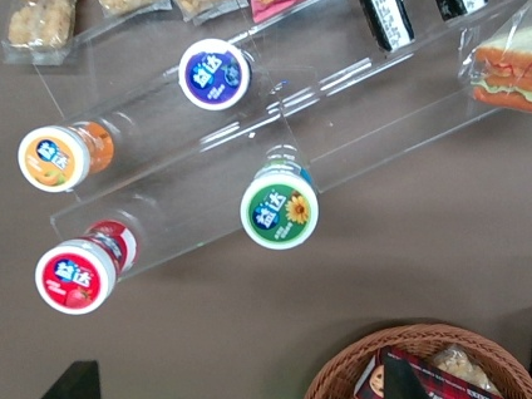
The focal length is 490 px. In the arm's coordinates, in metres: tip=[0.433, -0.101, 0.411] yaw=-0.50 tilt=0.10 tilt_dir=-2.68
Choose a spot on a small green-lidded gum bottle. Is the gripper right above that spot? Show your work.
Small green-lidded gum bottle: at (281, 210)
Where the gripper would land: (279, 217)
Offset right in the picture ≈ 0.002 m
Offset up in the picture ≈ 0.005 m
Picture right, in the arm's axes = (cos(yaw), sin(yaw)) = (cos(-0.50), sin(-0.50)) = (0.878, -0.479)
Picture up, in the arm's axes = (-sin(yaw), cos(yaw)) = (0.479, 0.878)
Move = offset right × picture right + offset up × picture up = 0.002 × (0.878, -0.479) + 0.005 × (0.479, 0.878) = (0.004, 0.003) m
Goal = tip + move = (0.433, -0.101) + (0.004, 0.003) = (0.437, -0.098) m
Length of the move = √(0.004² + 0.003²) = 0.005 m
Lined up (within 0.02 m)? 0.005 < 0.02, so yes
